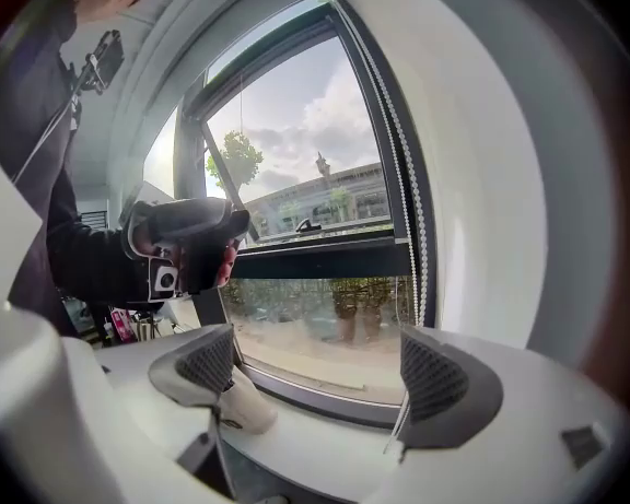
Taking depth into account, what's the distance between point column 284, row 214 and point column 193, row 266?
67.3 cm.

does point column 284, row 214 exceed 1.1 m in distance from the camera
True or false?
False.

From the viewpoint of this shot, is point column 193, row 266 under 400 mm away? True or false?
True.

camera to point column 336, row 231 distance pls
76.6 cm.

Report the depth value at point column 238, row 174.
77.0 cm.

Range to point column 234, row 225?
16.7 cm.

